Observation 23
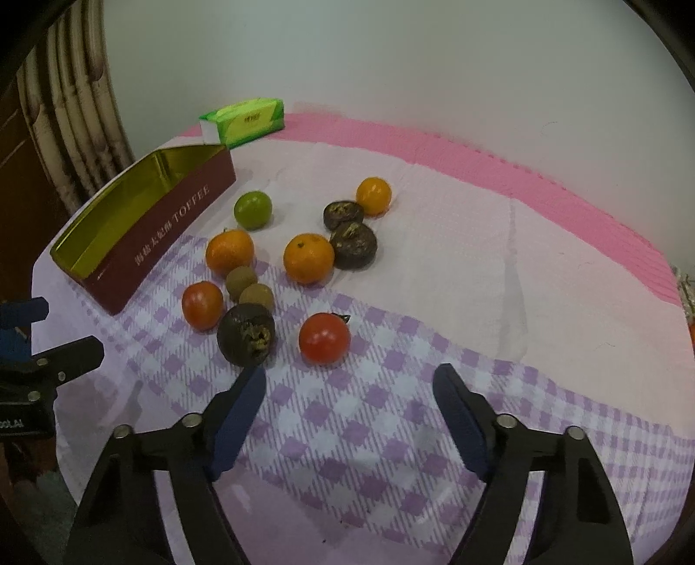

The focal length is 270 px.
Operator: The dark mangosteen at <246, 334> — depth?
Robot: approximately 14 centimeters
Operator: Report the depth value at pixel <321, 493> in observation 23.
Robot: approximately 12 centimeters
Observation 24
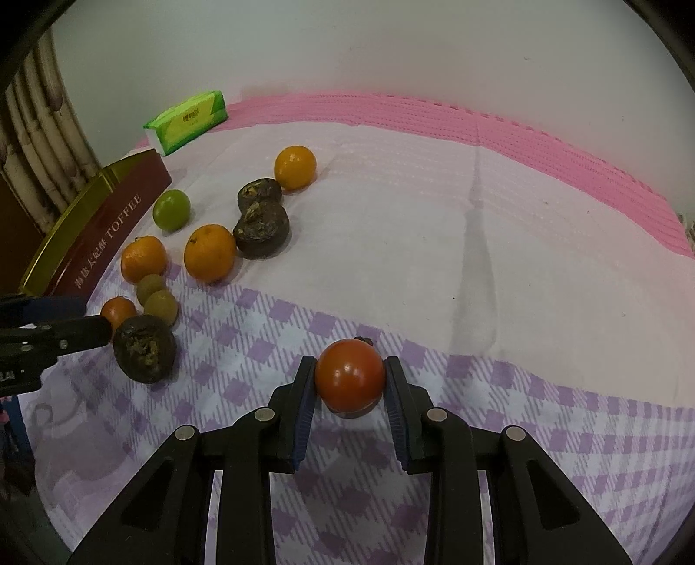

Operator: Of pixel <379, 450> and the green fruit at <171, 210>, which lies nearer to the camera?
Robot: pixel <379, 450>
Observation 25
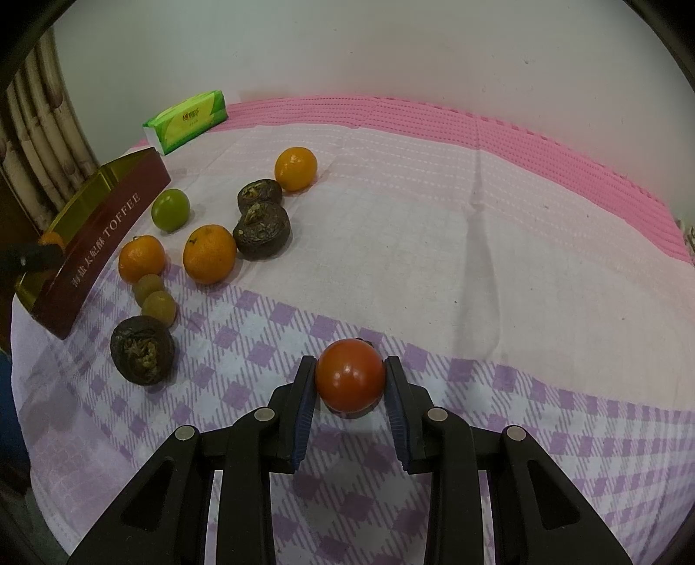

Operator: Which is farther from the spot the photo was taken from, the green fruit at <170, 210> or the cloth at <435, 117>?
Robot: the cloth
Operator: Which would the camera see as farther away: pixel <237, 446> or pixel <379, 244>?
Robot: pixel <379, 244>
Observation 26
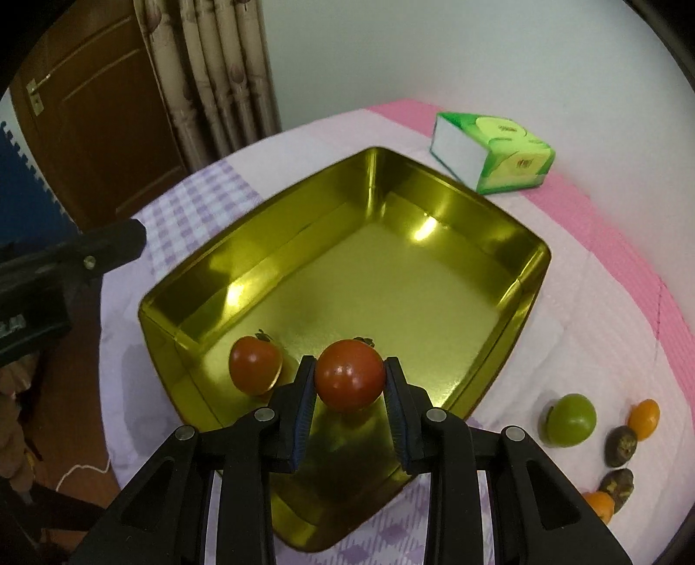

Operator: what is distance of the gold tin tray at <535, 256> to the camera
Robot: approximately 16 centimeters
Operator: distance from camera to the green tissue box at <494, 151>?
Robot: approximately 21 centimeters
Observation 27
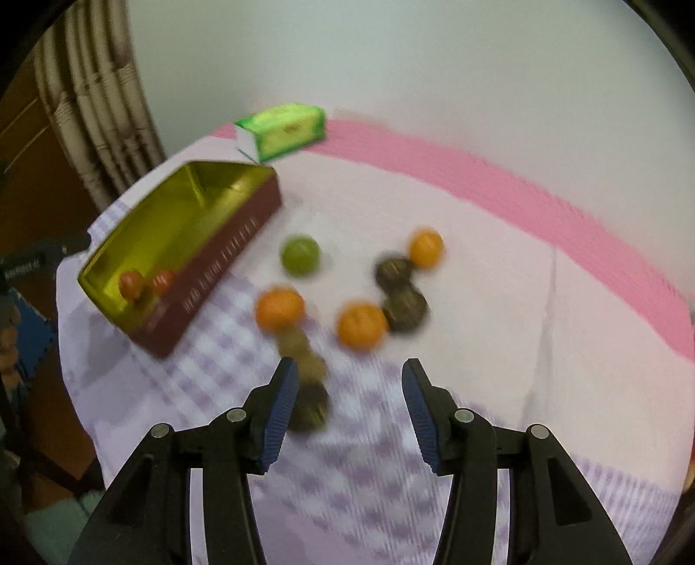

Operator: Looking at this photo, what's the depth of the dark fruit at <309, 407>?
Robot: approximately 16 centimeters
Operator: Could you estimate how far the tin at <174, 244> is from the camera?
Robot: approximately 28 centimeters
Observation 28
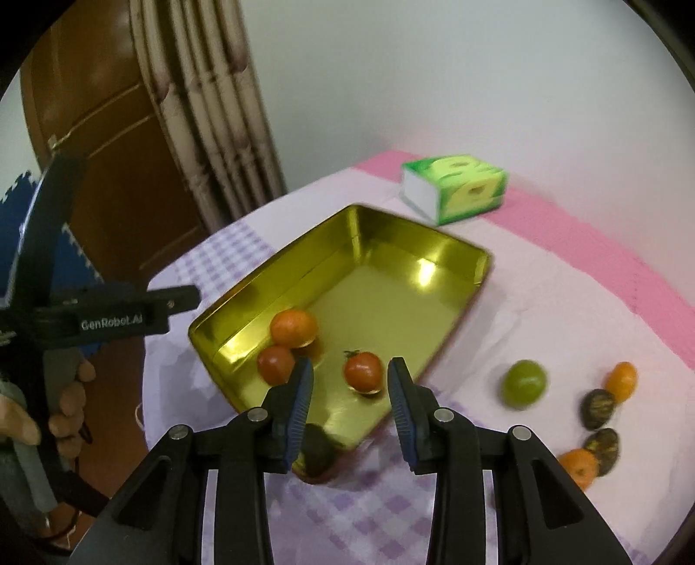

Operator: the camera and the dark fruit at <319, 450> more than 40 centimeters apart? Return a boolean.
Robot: false
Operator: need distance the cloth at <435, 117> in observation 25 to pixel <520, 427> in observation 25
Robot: approximately 39 centimeters
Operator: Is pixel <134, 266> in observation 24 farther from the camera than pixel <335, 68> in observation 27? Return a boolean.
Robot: false
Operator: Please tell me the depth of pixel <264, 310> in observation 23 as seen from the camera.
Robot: approximately 16 centimeters
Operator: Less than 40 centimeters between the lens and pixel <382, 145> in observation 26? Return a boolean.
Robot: true
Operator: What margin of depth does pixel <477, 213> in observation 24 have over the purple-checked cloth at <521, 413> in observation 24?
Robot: approximately 8 centimeters
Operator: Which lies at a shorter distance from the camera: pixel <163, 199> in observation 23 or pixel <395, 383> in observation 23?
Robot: pixel <395, 383> in observation 23
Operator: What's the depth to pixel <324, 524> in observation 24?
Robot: approximately 9 centimeters
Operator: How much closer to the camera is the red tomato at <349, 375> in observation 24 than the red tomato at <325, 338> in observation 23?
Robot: 5 centimeters
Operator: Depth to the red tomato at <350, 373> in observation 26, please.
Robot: approximately 10 centimeters
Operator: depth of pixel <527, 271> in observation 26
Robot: approximately 18 centimeters
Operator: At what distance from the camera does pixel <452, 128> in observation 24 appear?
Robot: approximately 28 centimeters
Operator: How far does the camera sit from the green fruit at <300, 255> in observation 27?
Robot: approximately 23 centimeters
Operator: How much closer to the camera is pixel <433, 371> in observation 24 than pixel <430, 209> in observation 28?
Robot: 21 centimeters
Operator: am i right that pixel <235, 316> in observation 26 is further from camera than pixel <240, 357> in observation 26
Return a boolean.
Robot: true
